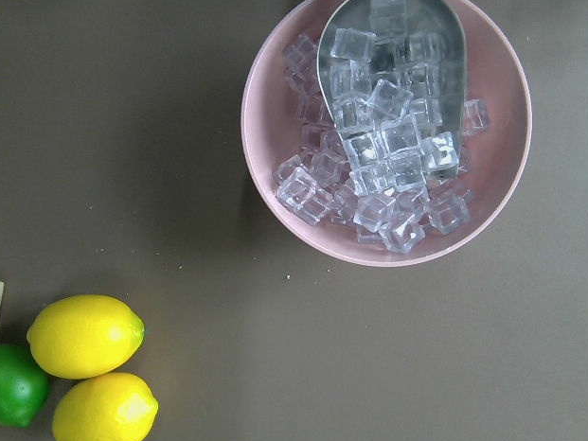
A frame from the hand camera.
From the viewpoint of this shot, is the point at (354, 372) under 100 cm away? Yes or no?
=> yes
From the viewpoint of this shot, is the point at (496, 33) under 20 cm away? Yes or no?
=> no
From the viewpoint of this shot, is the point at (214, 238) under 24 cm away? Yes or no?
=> no
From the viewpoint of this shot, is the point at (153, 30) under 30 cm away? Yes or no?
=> no
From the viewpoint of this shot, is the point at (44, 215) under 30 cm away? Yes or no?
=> no
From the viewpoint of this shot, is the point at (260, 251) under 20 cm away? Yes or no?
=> no
